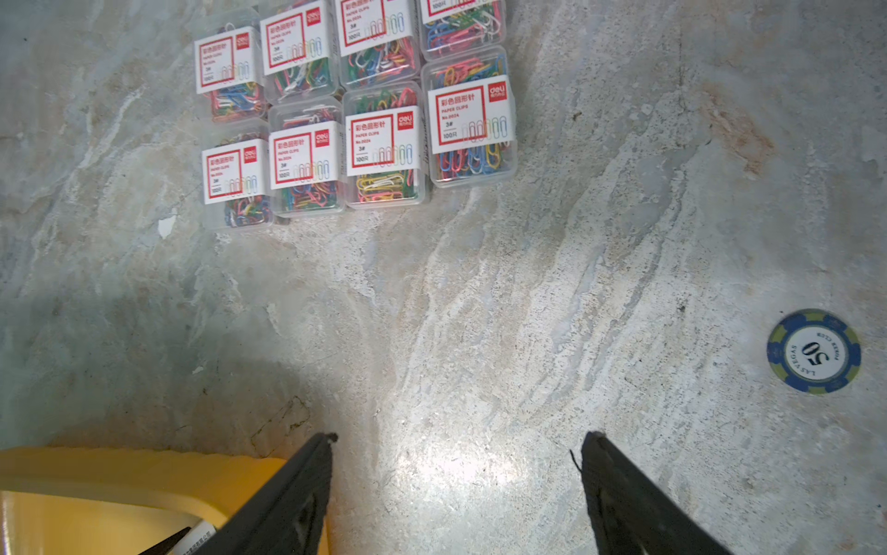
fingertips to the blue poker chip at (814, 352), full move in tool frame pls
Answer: It's 194mm right, 22mm down and 71mm forward in the gripper's frame.
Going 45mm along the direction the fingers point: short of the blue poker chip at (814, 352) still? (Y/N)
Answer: Y
